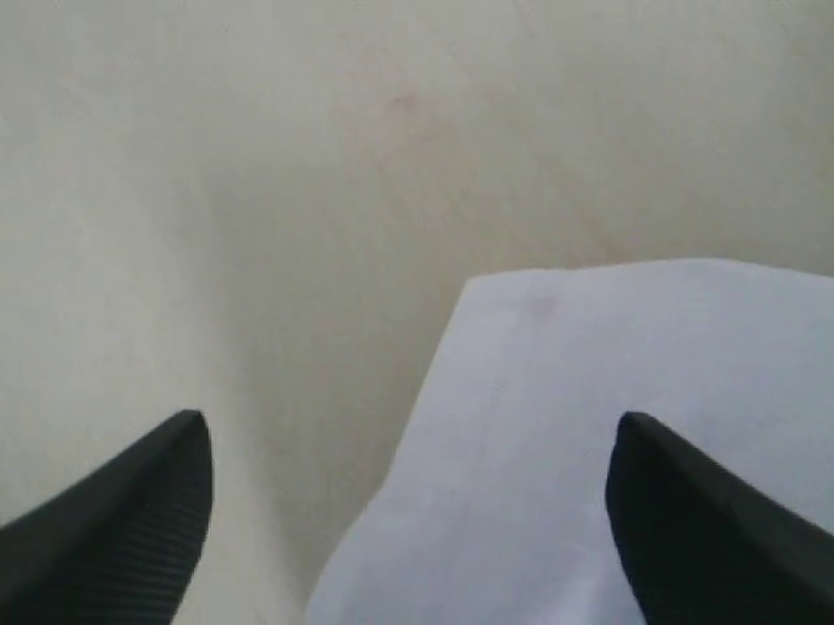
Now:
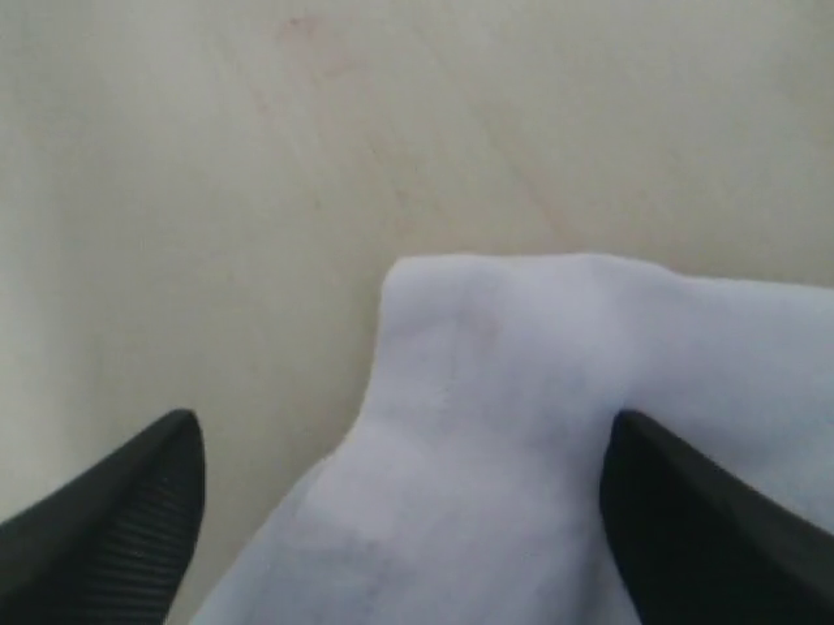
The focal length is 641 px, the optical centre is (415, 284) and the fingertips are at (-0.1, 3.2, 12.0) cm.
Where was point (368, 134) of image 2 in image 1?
[457, 182]
